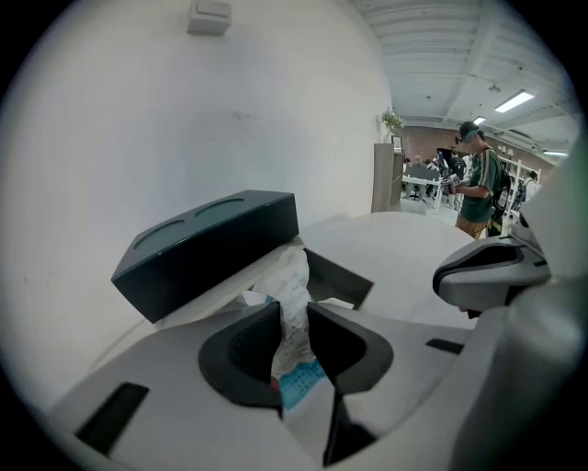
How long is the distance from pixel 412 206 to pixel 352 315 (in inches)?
68.75

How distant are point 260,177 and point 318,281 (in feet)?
0.84

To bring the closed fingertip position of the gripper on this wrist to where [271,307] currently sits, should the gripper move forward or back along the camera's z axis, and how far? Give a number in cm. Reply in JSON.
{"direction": "back", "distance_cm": 2.1}

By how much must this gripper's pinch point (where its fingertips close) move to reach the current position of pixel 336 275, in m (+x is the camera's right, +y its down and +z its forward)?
(0.059, 0.004, 0.091)

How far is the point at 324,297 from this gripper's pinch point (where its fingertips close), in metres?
0.12

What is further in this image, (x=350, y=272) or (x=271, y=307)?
(x=350, y=272)

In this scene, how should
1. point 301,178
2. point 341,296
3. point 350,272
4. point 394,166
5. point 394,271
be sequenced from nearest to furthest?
point 350,272, point 341,296, point 394,271, point 301,178, point 394,166

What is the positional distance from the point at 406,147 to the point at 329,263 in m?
5.36

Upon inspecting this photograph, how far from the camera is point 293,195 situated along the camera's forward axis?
0.643 feet

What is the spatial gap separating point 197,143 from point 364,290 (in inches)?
14.03

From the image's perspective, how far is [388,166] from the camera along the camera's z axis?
761mm

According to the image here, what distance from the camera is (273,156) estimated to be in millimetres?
306

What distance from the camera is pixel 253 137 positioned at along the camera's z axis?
0.839ft

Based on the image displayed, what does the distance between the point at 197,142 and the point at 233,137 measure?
0.239 ft

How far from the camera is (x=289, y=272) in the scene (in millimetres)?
117

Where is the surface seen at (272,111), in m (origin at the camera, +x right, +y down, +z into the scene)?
(-0.048, -0.296, 0.260)

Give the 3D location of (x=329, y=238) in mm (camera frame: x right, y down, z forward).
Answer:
(108, 4, 400)

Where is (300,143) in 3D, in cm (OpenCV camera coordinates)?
(2.3, -26.3, 34.9)

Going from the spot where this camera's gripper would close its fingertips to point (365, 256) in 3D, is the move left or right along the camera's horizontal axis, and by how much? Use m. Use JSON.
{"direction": "right", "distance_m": 0.163}

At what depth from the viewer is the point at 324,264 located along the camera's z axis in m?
0.21

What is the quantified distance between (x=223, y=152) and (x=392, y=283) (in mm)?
407

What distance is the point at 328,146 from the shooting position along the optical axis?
43.4cm

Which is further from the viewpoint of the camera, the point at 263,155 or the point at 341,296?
the point at 263,155

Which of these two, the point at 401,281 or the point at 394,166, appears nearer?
the point at 401,281

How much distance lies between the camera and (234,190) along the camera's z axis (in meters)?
0.27

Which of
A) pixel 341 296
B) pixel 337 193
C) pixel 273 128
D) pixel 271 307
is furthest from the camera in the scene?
pixel 337 193

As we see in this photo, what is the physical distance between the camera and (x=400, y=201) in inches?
54.21
